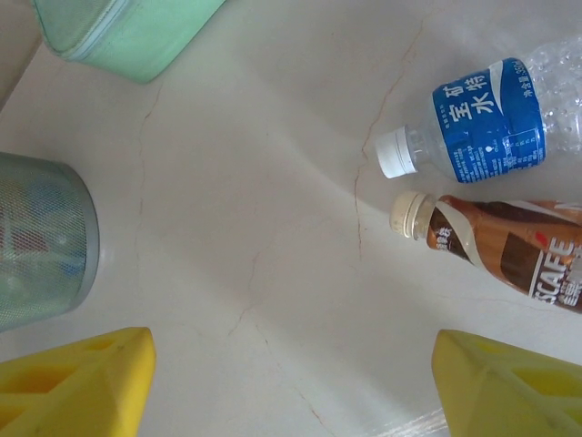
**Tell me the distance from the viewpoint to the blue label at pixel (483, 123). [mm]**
Looks like 187 millimeters.

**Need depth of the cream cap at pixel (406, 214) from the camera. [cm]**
The cream cap at pixel (406, 214) sits about 24.0 centimeters away.

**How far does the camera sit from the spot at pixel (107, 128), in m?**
Close to 0.436 meters.

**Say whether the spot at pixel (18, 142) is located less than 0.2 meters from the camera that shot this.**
no

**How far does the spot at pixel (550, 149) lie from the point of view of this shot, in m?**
Close to 0.190 meters.

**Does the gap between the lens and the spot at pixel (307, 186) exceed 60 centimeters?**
no

